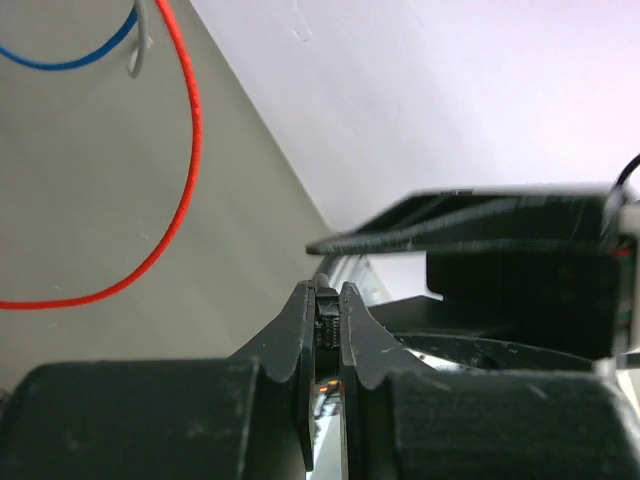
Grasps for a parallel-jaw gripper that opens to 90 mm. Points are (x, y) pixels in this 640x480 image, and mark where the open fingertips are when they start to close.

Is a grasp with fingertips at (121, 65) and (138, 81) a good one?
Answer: Yes

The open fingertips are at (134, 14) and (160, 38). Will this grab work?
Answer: No

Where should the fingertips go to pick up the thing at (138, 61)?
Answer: [[120, 43], [154, 67]]

